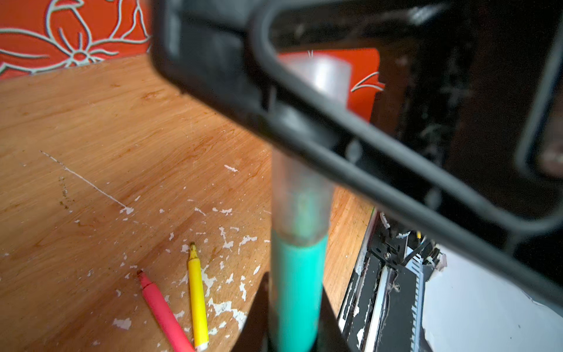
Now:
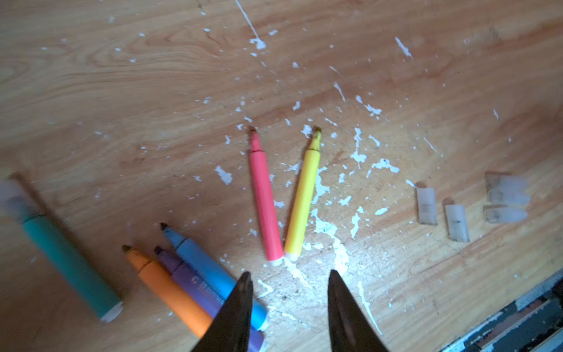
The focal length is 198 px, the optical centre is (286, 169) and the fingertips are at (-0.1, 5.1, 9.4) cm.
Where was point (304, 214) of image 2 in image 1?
[200, 310]
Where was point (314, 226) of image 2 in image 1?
[214, 312]
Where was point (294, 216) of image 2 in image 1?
[194, 316]
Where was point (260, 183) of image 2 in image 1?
[157, 309]
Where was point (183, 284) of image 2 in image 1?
out of view
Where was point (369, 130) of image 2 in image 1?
[228, 224]
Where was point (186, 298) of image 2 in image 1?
out of view
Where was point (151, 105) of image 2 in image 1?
[28, 308]
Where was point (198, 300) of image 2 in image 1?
out of view
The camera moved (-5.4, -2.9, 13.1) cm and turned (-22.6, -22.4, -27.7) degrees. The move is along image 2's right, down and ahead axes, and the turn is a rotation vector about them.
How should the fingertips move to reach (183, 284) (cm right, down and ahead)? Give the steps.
Same point in image 1: out of view, so can't triangulate
Estimated depth ~ 16.5 cm
Right of the camera ~ -8.6 cm
Down from the camera ~ 9.0 cm
Offset = (right, down, depth) - fingertips = (-8.6, 9.0, 16.5) - (-0.1, 5.1, 9.4) = (-8.5, 3.9, 7.1) cm
Between the fingers? no
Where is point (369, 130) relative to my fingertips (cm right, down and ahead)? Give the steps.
Same point in image 1: (228, 224)
Lens distortion: small
Without the rotation = (228, 224) rotated by (22.6, 22.4, 27.7) degrees = (306, 133)
Disparity in x = 306 - 369 = -63 px
Pixels from centre = 306 - 286 = 20 px
Depth = (focal length * move right - pixels from centre * move ahead) / disparity = (198 * (-5.4) - 20 * 13.1) / (-63) = (-1069.2 - 262) / (-63) = -1331.2 / (-63) = 21.1 cm
Right of the camera ~ 8.8 cm
Down from the camera ~ -3.8 cm
Offset = (right, down, depth) - fingertips = (8.8, -3.8, 21.1) - (-0.1, 5.1, 9.4) = (8.9, -8.9, 11.7) cm
Between the fingers? no
